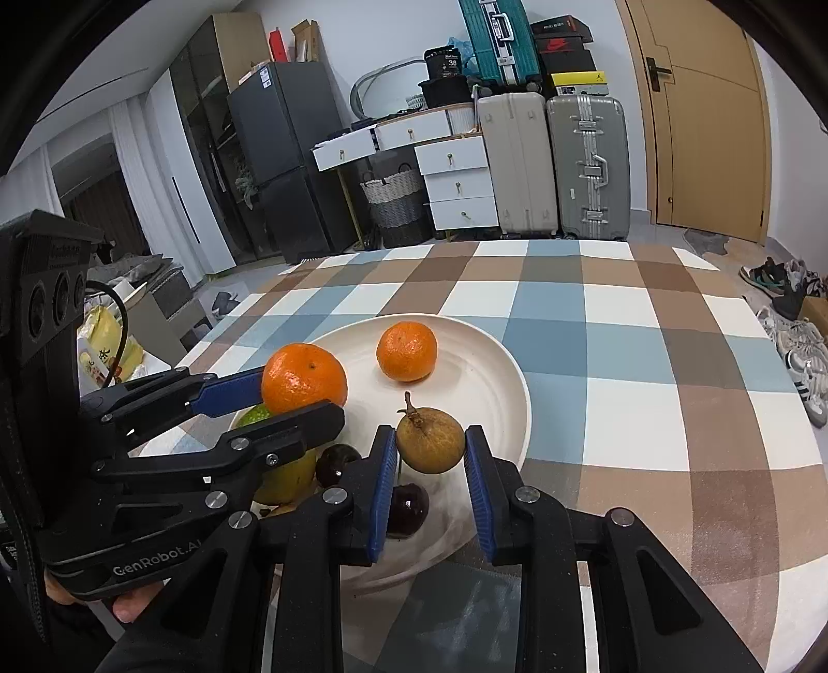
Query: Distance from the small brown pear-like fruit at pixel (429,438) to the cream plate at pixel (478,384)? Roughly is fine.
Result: 10 cm.
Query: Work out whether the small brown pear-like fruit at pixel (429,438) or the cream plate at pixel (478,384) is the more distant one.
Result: The cream plate.
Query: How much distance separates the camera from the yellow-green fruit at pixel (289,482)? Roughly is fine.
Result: 13 cm.
